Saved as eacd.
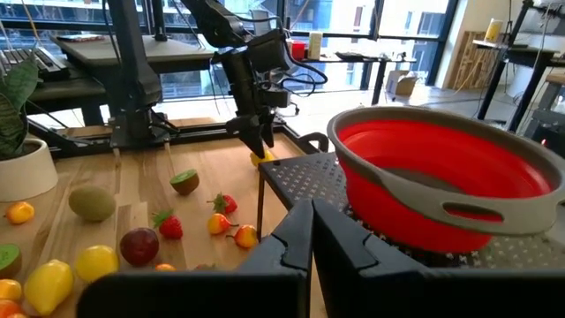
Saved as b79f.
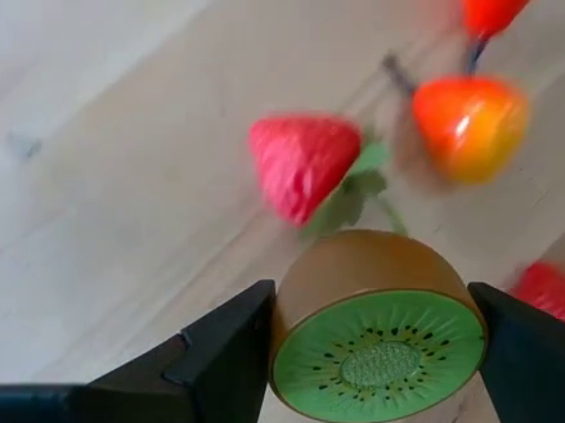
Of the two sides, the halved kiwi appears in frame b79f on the right.
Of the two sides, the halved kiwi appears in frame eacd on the left.
